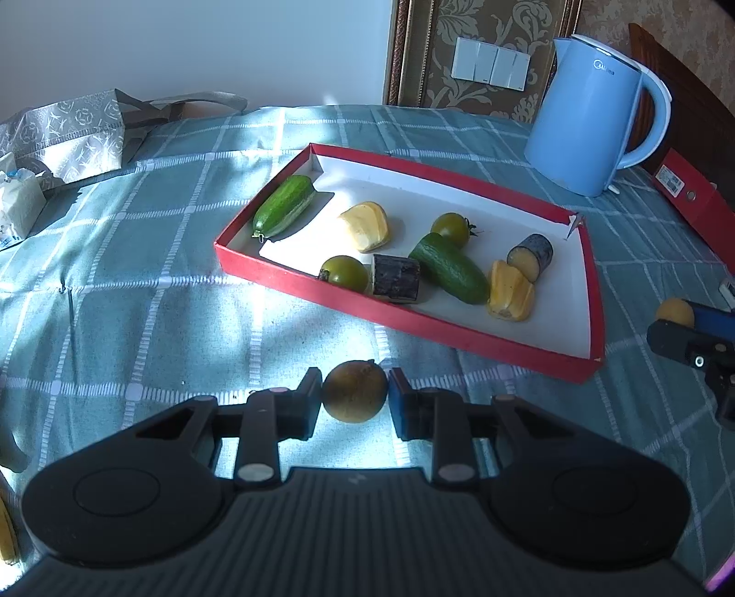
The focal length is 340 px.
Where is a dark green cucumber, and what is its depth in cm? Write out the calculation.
Position in the image: (453, 270)
Edge pixels: (420, 241), (485, 302)
Size in pixels = sqrt((485 - 420)**2 + (302 - 241)**2) = 89 px
Real size ~ 7.0 cm
Distance from the camera = focal length * real size / size in pixels = 340 * 7.0 / 89 = 26.7 cm
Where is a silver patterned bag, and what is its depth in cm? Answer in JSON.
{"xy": [90, 135], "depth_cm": 33.3}
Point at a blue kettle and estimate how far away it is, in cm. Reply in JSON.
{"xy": [578, 139], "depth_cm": 37.7}
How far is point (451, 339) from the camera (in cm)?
23.2
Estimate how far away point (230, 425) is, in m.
0.09
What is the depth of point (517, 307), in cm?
24.7
